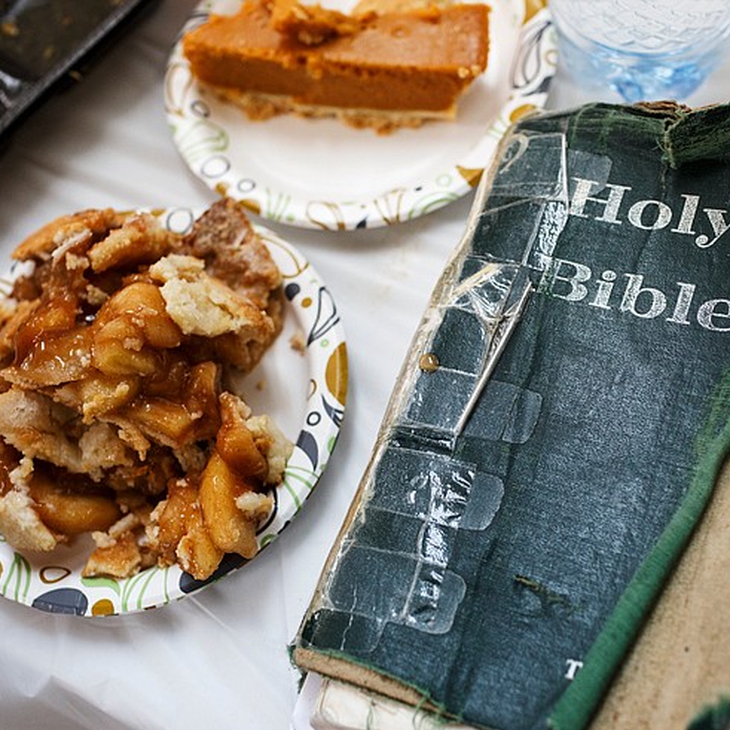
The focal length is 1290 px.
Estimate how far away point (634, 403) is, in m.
0.393
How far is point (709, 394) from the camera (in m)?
0.387
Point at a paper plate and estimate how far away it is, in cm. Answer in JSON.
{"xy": [263, 388], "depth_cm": 50.2}
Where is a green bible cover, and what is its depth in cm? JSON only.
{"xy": [586, 394], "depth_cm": 39.9}
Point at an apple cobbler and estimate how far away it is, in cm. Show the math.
Pixel: (130, 393)
Endpoints: (91, 574), (162, 226)
Span in the image = sqrt((162 - 91)^2 + (574 - 226)^2) = 355 px
Real span ≈ 12.9 cm
Depth = focal length * real span / span in the image = 1290 * 12.9 / 355 = 46.9 cm
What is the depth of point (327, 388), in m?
0.481
